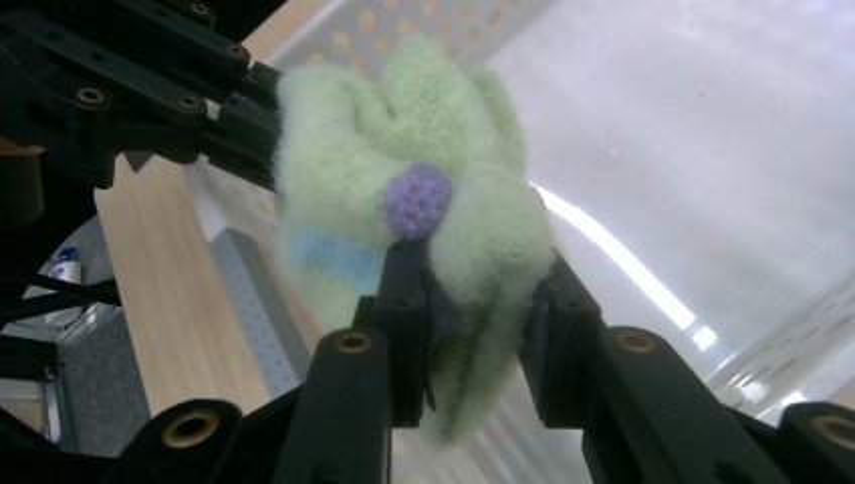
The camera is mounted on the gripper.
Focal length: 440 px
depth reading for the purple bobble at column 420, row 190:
9.6 centimeters
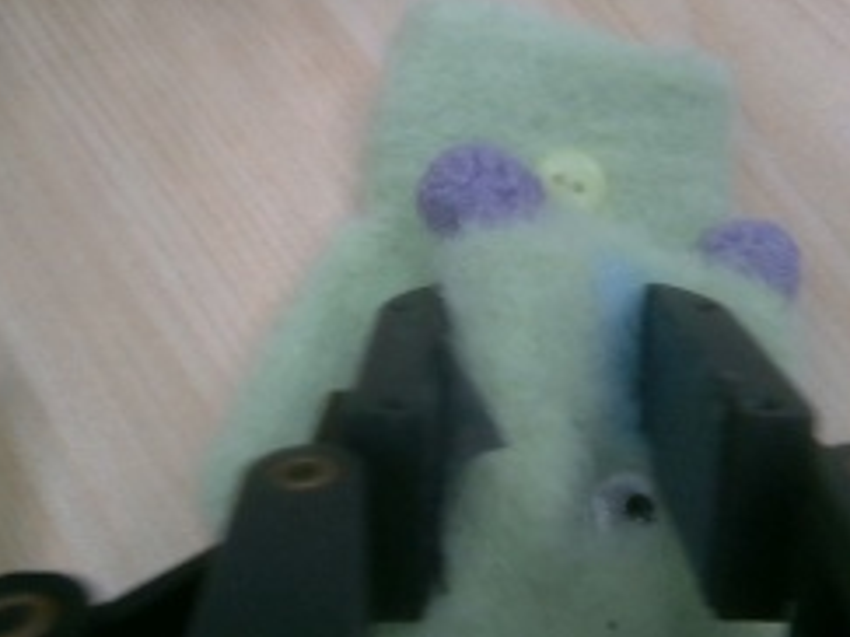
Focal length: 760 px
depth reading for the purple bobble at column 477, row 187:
8.6 centimeters
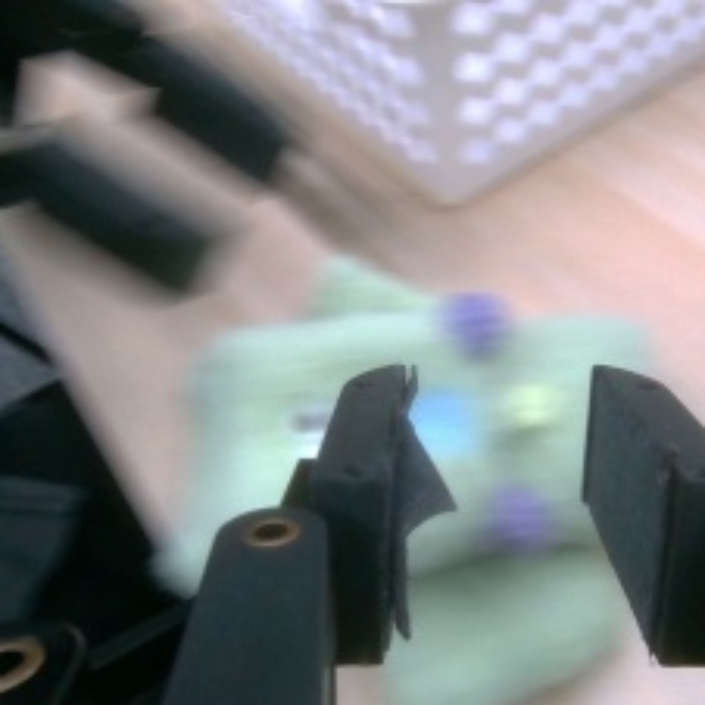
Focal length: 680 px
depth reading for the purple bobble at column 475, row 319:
15.7 centimeters
